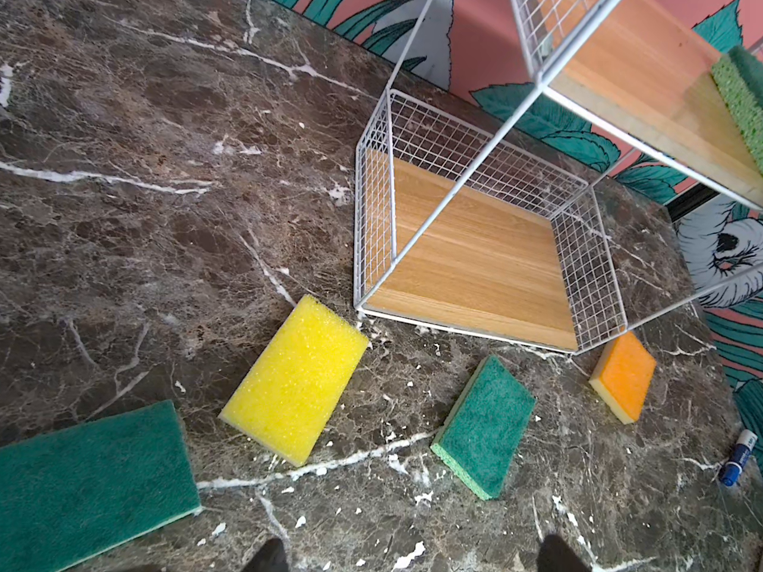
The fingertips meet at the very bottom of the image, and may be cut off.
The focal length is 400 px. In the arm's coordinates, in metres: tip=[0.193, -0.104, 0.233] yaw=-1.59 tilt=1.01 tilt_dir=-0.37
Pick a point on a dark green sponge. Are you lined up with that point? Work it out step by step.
Dark green sponge: pixel (54, 503)
Where the gripper would land, going straight down: (242, 548)
Offset right in the picture ~ -0.105 m
Offset up in the picture ~ 0.023 m
Picture right, in the arm's axes = (cos(yaw), sin(yaw)) = (cos(-1.59), sin(-1.59)) = (-0.019, -1.000)
Picture up, in the arm's axes = (-sin(yaw), cos(yaw)) = (1.000, -0.019)
Move = offset right * picture right + offset up * picture up = -0.105 * (-0.019, -1.000) + 0.023 * (1.000, -0.019) = (0.025, 0.105) m
Target = tip + move = (0.193, -0.104) + (0.025, 0.105) = (0.218, 0.001) m
Distance to move = sqrt(0.025**2 + 0.105**2) = 0.108 m
Lined up (within 0.02 m)? 0.108 >= 0.02, so no
